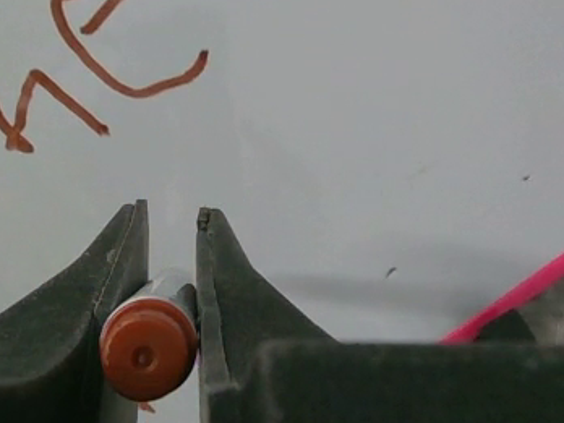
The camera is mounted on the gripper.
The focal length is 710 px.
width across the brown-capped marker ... 0.5 inches
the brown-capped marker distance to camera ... 3.2 inches
